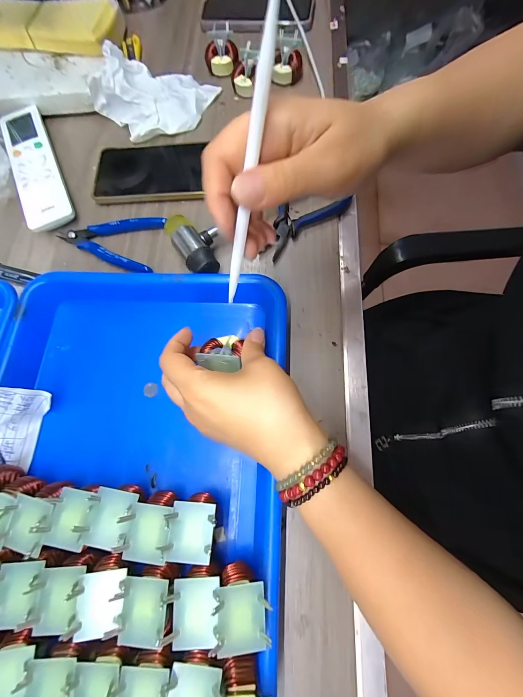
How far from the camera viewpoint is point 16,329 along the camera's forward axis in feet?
0.847

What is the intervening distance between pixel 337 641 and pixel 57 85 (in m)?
0.639

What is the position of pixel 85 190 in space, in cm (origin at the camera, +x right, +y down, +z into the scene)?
(-21.1, -18.8, 34.5)

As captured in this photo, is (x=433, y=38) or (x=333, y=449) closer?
(x=333, y=449)

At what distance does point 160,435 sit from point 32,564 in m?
0.115

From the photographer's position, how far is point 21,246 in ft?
1.033

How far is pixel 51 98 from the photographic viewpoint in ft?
1.187

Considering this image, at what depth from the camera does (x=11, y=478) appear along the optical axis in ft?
0.721

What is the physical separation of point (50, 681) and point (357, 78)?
163.0cm

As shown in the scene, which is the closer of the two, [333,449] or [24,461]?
[333,449]

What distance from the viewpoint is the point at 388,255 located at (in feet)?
1.309

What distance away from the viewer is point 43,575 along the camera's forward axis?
0.609 feet

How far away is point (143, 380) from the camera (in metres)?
0.276

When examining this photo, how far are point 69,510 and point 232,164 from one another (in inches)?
9.67

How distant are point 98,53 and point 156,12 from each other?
0.536 ft

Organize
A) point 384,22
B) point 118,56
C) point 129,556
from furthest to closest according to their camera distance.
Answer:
point 384,22
point 118,56
point 129,556

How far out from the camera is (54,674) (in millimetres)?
166

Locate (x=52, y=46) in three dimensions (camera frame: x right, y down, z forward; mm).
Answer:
(-266, -383, 371)

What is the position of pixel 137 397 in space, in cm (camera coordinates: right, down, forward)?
(-11.8, 4.8, 26.9)

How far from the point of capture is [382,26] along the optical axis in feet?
3.957

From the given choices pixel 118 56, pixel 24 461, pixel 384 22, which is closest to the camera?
pixel 24 461

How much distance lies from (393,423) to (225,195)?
32.1 centimetres

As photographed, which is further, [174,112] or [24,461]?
[174,112]
